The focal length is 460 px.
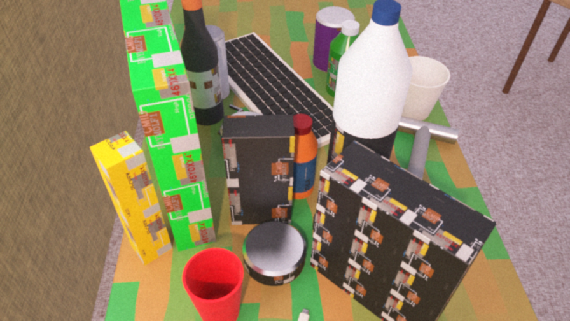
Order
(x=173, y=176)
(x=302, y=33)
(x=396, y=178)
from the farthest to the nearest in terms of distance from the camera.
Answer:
(x=302, y=33) > (x=173, y=176) > (x=396, y=178)

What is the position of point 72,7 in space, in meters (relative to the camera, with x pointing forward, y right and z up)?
(1.203, -0.559, 0.403)

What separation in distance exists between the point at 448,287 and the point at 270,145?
25.1 centimetres

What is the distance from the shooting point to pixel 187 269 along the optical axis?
51.5 centimetres

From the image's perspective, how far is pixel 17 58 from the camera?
0.917 m

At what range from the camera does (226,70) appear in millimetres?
828

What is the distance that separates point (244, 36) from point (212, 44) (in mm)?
276

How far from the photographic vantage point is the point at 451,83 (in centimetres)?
201.6

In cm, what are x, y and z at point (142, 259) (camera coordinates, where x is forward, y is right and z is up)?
(61.1, -19.1, -13.2)

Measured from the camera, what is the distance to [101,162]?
1.584 feet

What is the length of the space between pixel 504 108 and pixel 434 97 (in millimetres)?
1305

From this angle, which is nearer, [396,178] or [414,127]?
[396,178]

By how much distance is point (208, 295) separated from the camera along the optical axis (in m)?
0.581

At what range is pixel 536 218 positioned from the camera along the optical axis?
152.1cm

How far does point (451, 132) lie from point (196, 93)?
0.437 metres

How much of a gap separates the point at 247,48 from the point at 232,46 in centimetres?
3.2

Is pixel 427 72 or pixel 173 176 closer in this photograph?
pixel 173 176

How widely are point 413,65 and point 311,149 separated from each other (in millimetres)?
317

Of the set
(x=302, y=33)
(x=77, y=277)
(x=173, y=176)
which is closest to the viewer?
(x=173, y=176)

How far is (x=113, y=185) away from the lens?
0.497 m

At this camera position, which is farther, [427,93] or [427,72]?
[427,72]

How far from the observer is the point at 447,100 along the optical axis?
76.13 inches

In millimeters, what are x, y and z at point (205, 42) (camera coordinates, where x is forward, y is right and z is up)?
(707, -123, 182)
